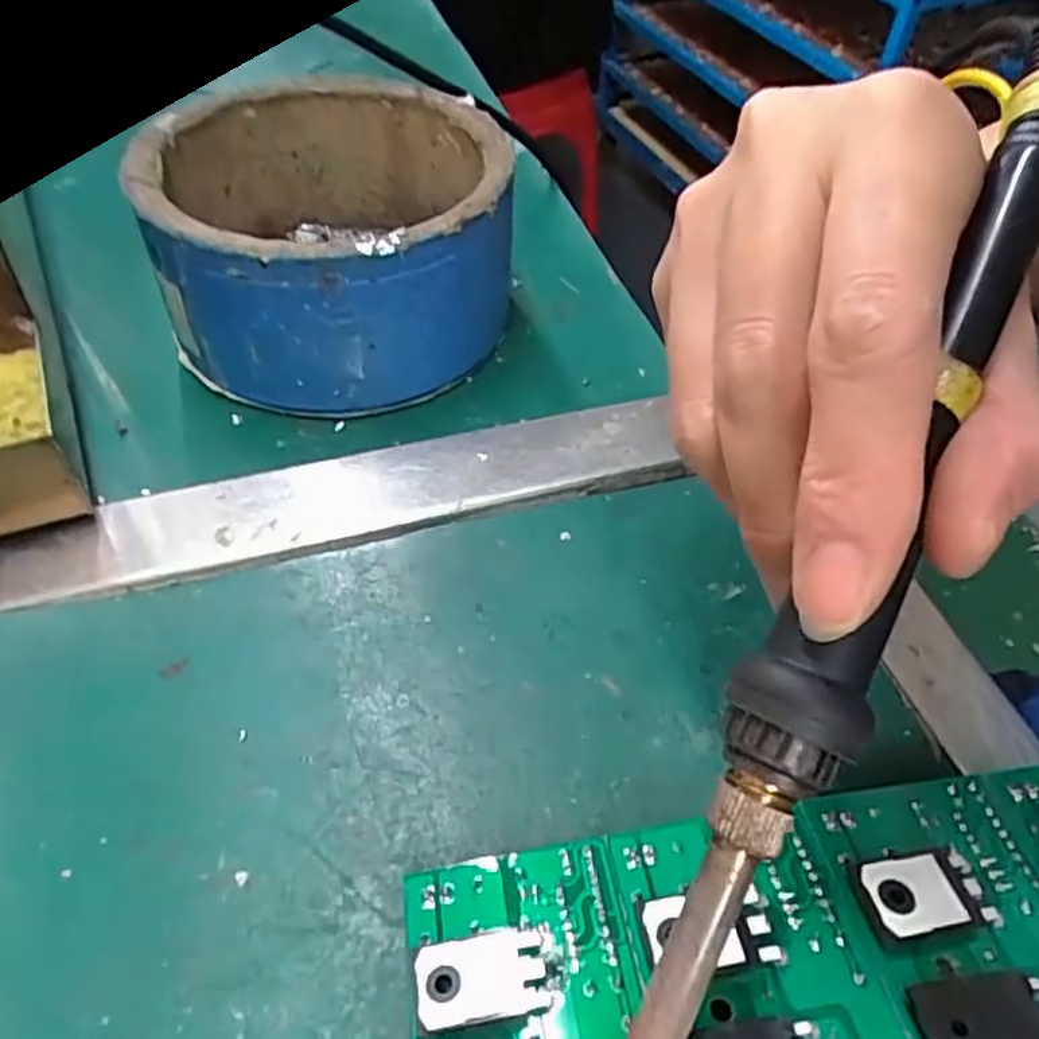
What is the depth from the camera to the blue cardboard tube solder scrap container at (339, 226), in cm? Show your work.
Edges: (120, 187), (513, 187)
Actual size across the view ≈ 13.8 cm
Apparent size = 513 - 120 = 393 px
Focal length ≈ 790 px
Distance = focal length × actual size / apparent size = 790 × 13.8 / 393 = 27.7 cm
